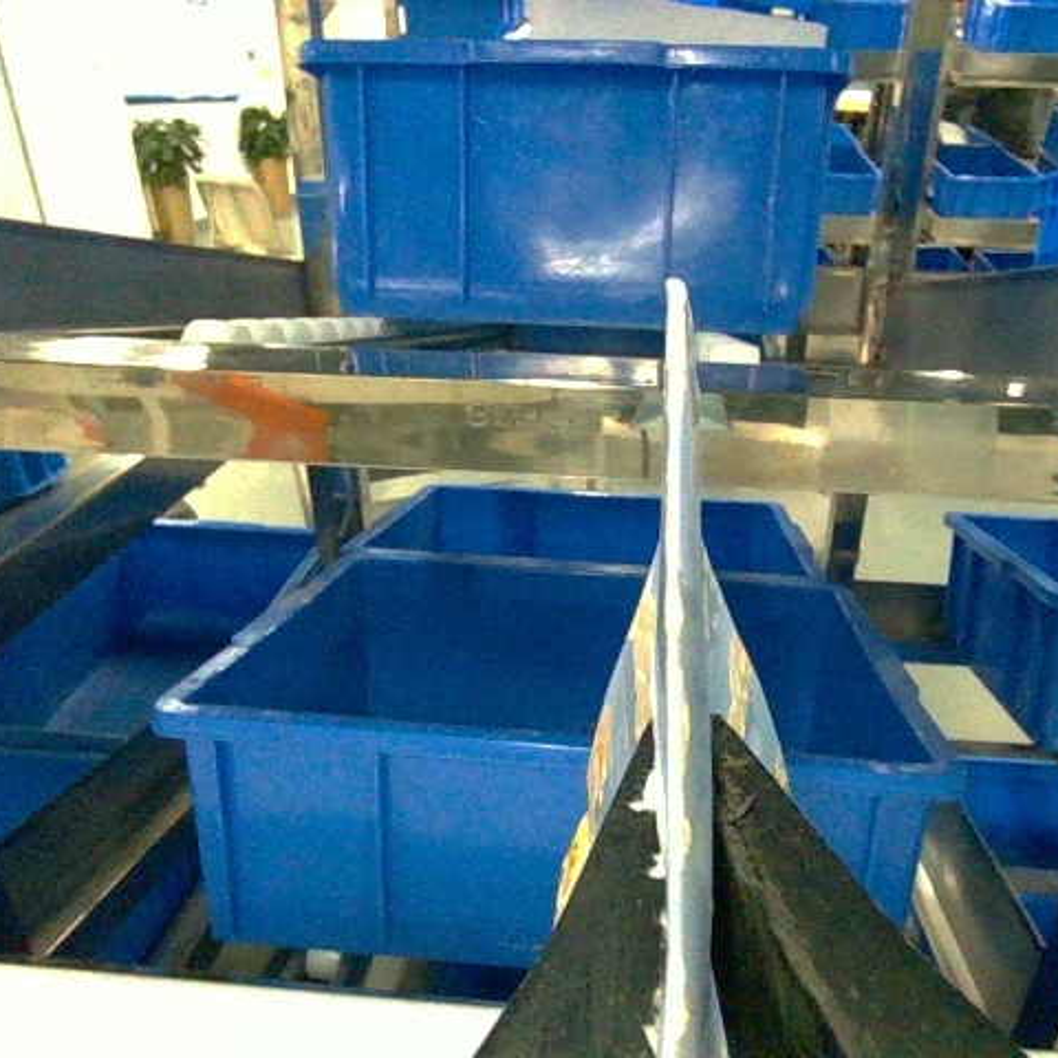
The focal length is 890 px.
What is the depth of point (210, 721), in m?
0.510
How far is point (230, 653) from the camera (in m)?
0.598
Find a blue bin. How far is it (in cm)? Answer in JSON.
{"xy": [521, 181], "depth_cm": 58.6}
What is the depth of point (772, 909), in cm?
7.0
